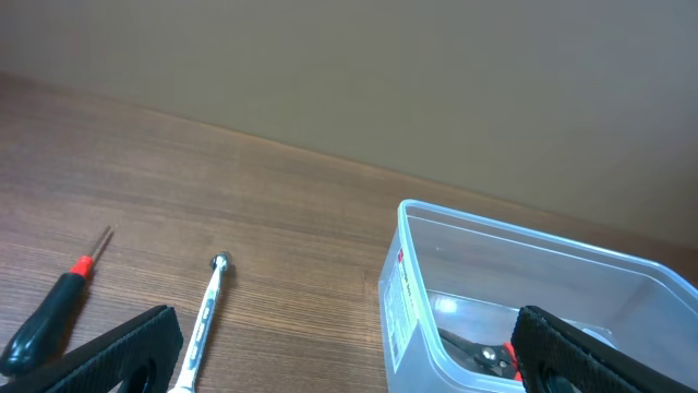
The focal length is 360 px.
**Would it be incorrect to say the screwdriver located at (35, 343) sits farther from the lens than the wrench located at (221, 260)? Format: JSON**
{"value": "yes"}

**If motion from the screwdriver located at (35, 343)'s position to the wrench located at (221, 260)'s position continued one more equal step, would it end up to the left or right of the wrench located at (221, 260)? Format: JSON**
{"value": "right"}

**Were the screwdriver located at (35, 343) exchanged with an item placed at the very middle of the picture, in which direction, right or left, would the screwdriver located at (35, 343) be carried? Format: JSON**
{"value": "right"}

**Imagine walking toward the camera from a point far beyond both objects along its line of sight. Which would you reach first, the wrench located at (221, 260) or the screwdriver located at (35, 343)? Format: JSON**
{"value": "the wrench"}

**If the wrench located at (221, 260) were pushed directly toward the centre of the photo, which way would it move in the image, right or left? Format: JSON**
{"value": "right"}

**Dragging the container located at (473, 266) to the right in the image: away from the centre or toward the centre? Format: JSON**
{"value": "away from the centre"}

